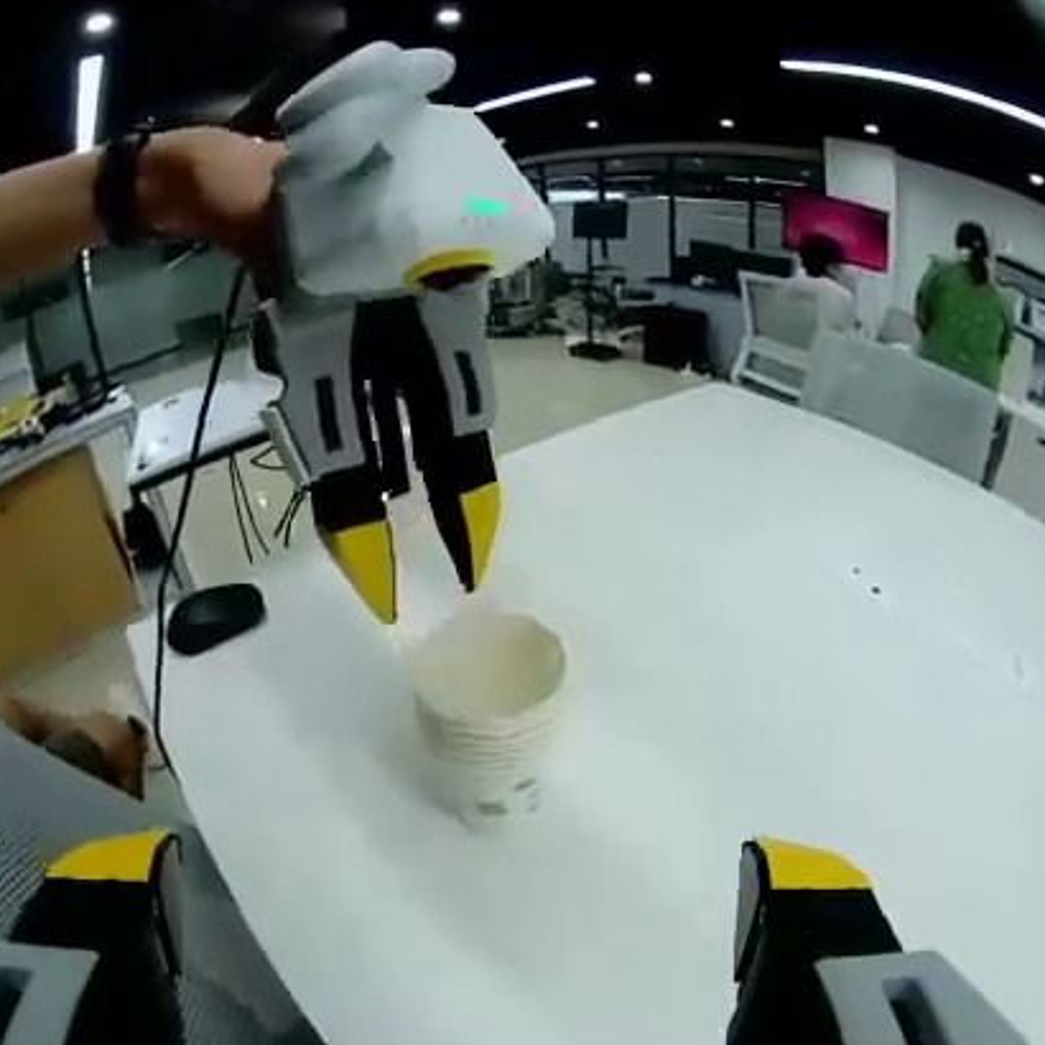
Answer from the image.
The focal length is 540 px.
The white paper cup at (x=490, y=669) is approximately 61 mm in width.
